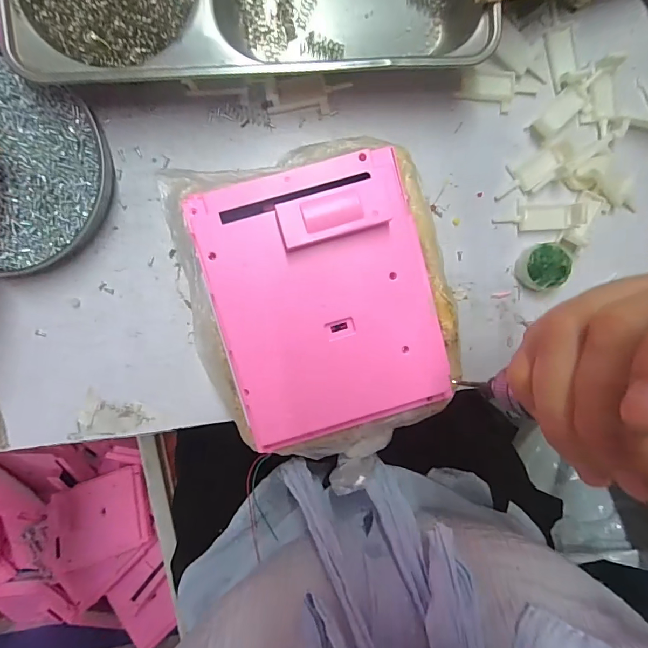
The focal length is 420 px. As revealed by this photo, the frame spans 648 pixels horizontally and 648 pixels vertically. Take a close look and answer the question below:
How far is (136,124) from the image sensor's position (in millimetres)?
279

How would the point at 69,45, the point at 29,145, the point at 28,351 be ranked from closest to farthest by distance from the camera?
1. the point at 69,45
2. the point at 29,145
3. the point at 28,351

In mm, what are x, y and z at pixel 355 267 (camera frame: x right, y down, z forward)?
(18, -33, 242)

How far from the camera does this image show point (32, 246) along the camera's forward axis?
274mm

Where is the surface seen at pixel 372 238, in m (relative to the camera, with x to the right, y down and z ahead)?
(0.028, -0.050, 0.240)

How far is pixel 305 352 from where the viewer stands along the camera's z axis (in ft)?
0.81

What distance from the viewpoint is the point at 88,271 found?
0.29 meters

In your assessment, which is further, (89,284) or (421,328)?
(89,284)

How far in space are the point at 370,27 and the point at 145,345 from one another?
267mm

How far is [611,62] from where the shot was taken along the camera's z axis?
0.28 m

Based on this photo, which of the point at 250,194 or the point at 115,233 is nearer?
the point at 250,194

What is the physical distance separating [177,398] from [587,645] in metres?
0.27

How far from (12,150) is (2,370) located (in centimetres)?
14.9

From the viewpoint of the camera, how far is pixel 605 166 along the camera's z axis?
28.4 cm

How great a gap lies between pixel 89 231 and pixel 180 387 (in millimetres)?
121

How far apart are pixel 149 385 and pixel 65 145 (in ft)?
0.55

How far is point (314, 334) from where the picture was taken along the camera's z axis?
0.804ft

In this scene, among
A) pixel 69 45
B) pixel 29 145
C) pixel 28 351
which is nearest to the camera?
pixel 69 45

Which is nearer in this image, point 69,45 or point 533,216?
point 69,45

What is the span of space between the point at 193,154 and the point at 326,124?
9.4 centimetres

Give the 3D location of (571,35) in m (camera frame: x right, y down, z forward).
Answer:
(0.170, -0.199, 0.287)

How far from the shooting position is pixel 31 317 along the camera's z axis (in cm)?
28.9

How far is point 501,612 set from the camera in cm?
20.0
